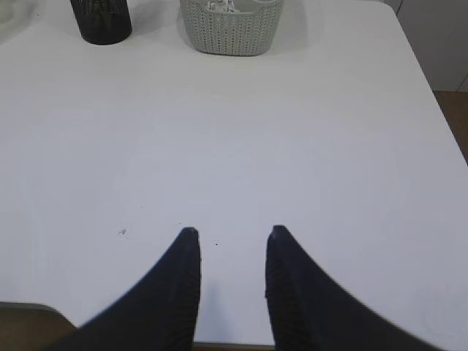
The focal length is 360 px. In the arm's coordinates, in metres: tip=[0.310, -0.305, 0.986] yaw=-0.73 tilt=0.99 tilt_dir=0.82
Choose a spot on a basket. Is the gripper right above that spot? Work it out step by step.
Basket: at (244, 33)
Where the gripper would land: (217, 329)
Gap right in the image ~ 0.035 m
Gap up in the image ~ 0.380 m
Image right, in the arm's axes = (cos(yaw), sin(yaw)) = (cos(-0.73), sin(-0.73)) = (0.745, -0.667)
Image up, in the arm's axes = (-sin(yaw), cos(yaw)) = (0.667, 0.745)
Move = gap right * image right + gap up * image up = 0.035 * (0.745, -0.667) + 0.380 * (0.667, 0.745) = (0.280, 0.260) m
New position = tip + move = (0.310, -0.305) + (0.280, 0.260) = (0.590, -0.045) m
Distance to move = sqrt(0.280**2 + 0.260**2) = 0.382 m
Lined up (within 0.02 m)? 0.382 >= 0.02, so no
